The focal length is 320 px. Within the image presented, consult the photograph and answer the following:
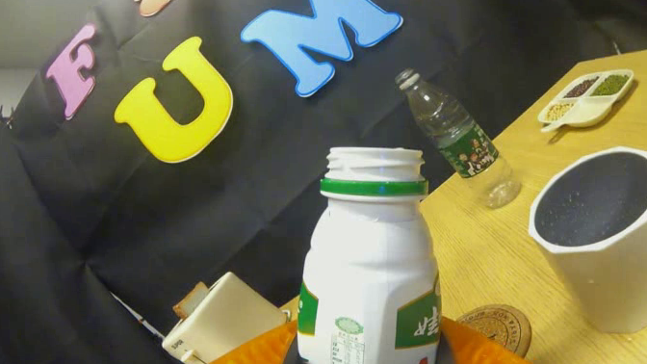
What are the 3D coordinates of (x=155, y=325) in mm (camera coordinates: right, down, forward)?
(-550, 496, 791)

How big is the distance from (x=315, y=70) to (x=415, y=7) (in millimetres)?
328

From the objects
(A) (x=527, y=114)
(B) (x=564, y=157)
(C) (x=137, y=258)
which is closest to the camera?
(B) (x=564, y=157)

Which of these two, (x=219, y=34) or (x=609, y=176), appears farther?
(x=219, y=34)

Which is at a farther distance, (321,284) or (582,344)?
(582,344)

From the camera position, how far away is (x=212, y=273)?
756mm

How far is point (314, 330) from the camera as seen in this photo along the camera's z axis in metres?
0.102

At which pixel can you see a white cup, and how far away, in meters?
[619, 242], 0.090 meters

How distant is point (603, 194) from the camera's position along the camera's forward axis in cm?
13.9

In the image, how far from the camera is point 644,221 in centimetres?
8.3

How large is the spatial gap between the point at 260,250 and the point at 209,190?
208 mm

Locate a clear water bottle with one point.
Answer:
(461,141)

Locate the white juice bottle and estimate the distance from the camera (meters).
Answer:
[370,307], 0.092 meters

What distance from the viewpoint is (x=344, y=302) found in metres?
0.095

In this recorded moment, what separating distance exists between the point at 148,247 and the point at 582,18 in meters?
1.519

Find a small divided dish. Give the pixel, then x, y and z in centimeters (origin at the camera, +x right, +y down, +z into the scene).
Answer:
[588,95], at (49.4, -20.2, 42.4)

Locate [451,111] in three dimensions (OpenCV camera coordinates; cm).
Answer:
(15.5, -10.3, 36.0)

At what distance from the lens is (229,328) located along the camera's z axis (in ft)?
1.329

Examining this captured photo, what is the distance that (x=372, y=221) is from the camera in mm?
99

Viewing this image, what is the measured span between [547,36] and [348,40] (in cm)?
58.5

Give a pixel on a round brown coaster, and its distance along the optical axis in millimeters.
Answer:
(501, 328), 204 millimeters

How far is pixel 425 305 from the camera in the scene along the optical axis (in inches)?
3.75
